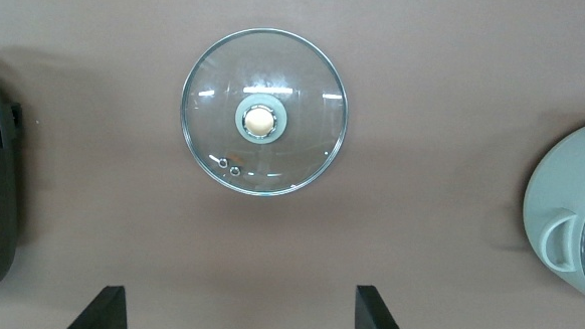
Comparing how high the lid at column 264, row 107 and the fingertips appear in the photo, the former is higher.
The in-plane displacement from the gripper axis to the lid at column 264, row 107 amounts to 7 mm to the right and 84 mm up.
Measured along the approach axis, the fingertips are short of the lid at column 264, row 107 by 369 mm.
